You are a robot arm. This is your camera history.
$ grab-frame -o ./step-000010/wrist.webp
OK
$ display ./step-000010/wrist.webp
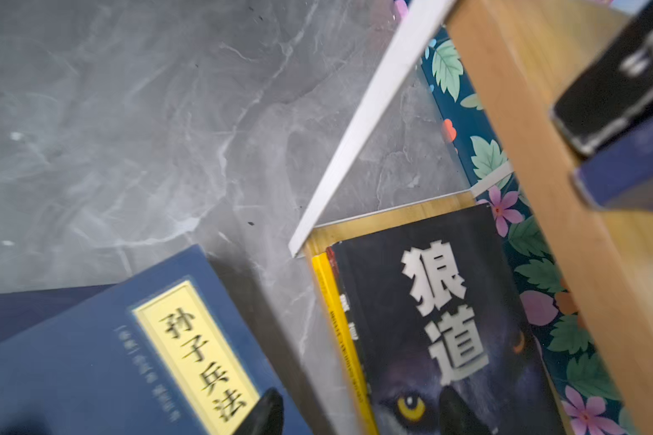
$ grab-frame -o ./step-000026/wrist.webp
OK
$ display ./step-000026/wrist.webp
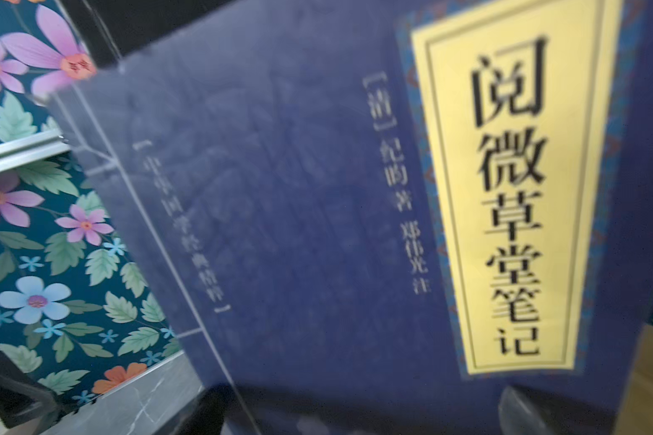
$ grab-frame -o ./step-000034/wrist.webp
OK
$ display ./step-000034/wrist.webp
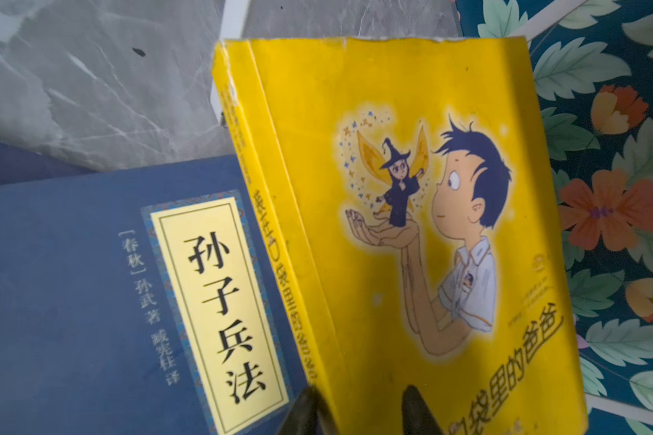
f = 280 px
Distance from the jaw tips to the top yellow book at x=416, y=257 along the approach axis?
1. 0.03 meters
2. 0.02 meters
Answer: 1.
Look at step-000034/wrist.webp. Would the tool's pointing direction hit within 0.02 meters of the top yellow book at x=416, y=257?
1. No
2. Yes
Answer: 1.
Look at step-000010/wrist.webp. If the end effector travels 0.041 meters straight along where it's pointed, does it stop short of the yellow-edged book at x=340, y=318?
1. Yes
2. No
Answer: 1.
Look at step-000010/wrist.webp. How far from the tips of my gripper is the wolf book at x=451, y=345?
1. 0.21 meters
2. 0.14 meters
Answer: 2.
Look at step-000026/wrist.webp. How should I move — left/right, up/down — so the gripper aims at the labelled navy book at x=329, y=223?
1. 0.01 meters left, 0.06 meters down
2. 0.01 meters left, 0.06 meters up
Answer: 2.
